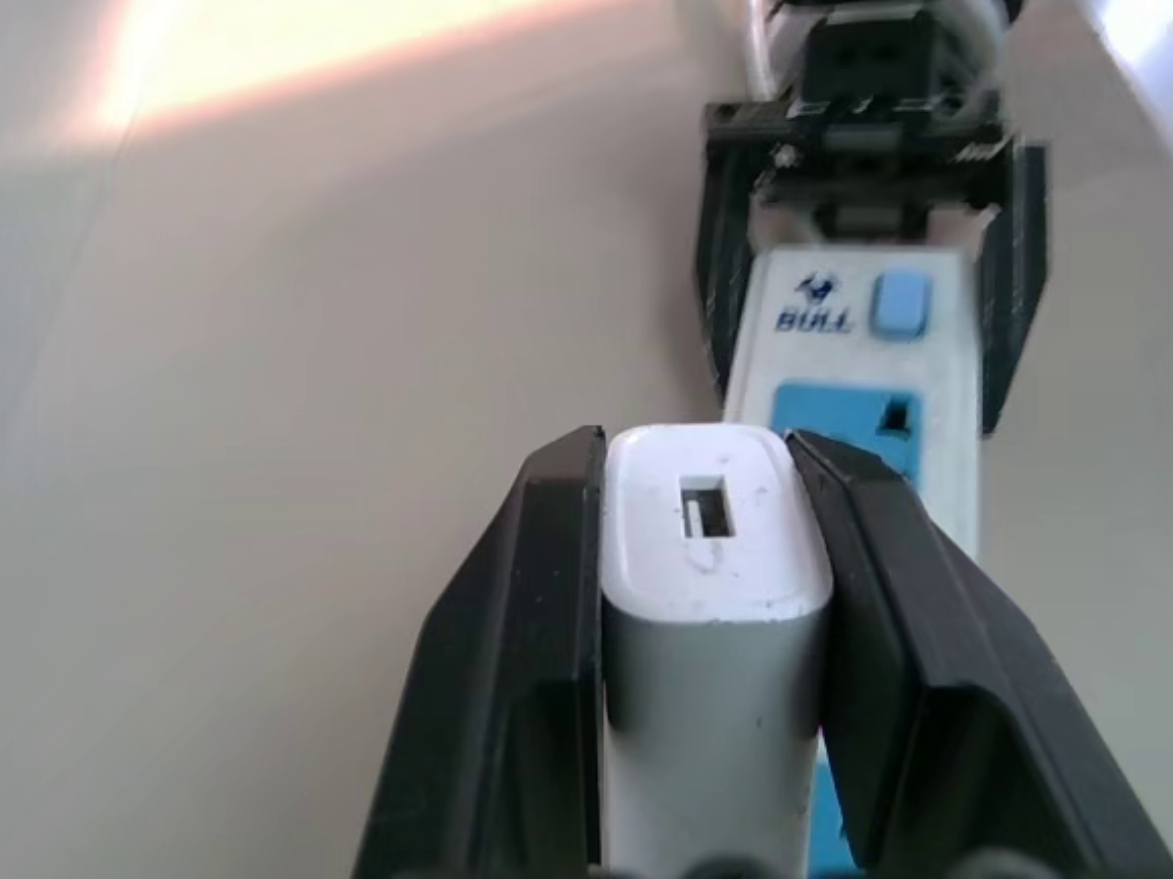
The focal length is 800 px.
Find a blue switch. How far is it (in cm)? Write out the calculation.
Location: (902, 300)
Endpoints: (875, 302), (929, 308)
Apparent span = sqrt((929 - 875)**2 + (308 - 302)**2) = 54 px
True span ~ 1.2 cm
Distance = focal length * true span / apparent span = 800 * 1.2 / 54 = 17.8 cm
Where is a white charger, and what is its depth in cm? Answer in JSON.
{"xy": [718, 574], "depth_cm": 7.4}
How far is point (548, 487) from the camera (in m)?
0.082
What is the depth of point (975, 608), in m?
0.064
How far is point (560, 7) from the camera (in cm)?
33.8
